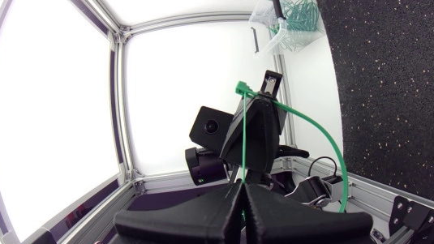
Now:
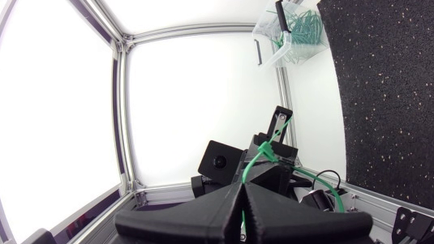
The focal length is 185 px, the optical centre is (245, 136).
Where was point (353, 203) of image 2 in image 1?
[350, 191]
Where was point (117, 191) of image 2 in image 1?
[115, 181]
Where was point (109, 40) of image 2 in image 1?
[106, 32]
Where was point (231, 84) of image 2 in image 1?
[228, 72]
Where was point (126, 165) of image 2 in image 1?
[125, 155]
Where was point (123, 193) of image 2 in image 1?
[122, 182]
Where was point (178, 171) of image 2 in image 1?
[176, 159]
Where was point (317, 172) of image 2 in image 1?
[313, 159]
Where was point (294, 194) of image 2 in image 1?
[291, 180]
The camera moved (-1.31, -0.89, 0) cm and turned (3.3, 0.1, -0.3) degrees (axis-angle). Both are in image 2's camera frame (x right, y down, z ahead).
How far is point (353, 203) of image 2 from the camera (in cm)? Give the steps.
Same point in image 1: (350, 191)
Lens distortion: too large to triangulate
Depth by eye ≈ 43.6 cm
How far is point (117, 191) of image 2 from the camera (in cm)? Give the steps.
Same point in image 1: (115, 181)
Lens distortion: too large to triangulate
Depth by eye ≈ 59.5 cm
